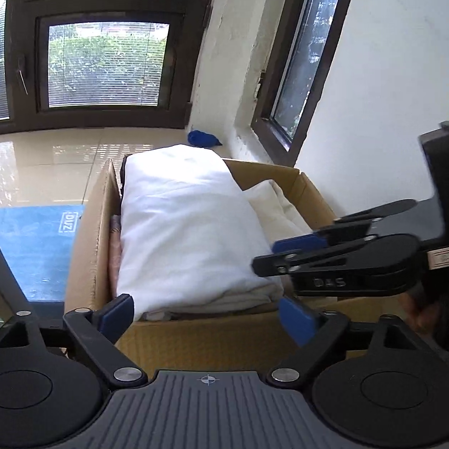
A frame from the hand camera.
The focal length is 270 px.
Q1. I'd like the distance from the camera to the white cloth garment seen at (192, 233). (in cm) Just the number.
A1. 22.8

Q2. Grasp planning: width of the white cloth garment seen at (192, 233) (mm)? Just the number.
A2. 133

